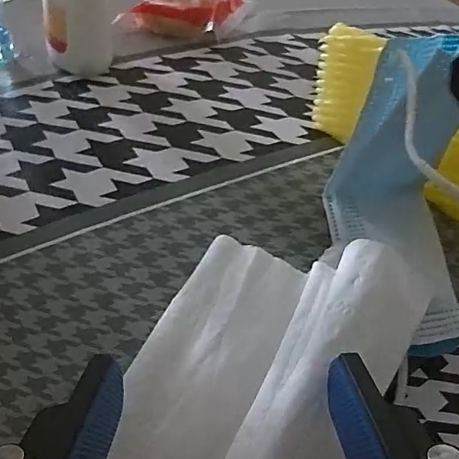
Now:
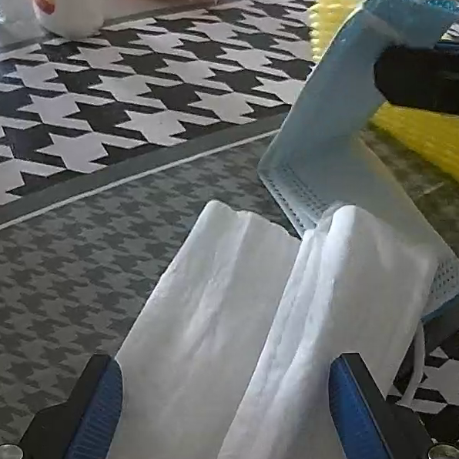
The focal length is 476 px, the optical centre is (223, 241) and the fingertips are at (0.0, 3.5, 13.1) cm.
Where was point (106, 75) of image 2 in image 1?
[115, 113]
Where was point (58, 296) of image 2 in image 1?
[71, 319]
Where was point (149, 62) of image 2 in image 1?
[155, 101]
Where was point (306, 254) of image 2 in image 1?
[315, 283]
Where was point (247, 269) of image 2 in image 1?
[251, 295]
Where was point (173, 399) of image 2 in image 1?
[178, 405]
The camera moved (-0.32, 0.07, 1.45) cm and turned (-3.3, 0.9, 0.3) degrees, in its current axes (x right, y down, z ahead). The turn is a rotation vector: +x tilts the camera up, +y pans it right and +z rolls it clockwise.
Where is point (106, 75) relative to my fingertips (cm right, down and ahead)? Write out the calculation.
Match in image 1: (115, 113)
Lens distortion: too large to triangulate
Depth ~ 20.2 cm
Right of the camera ~ -5.3 cm
Down from the camera ~ -7.5 cm
Offset = (right, down, depth) - fingertips = (-5.3, -7.5, 20.2) - (0.0, 3.5, 13.1) = (-5.3, -11.0, 7.1) cm
Between the fingers? no
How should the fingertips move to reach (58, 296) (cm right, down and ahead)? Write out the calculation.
Match in image 1: (71, 319)
Lens distortion: small
Corrected for the turn = (71, 319) rotated by (3.3, -0.9, -0.3) degrees = (64, 292)
Disparity in x = 64 - 58 = 6 px, too small to triangulate
Depth ~ 13.2 cm
Right of the camera ~ -4.8 cm
Down from the camera ~ 1.6 cm
Offset = (right, down, depth) - fingertips = (-4.8, 1.6, 13.2) - (0.0, 3.5, 13.1) = (-4.8, -1.9, 0.1) cm
Between the fingers? maybe
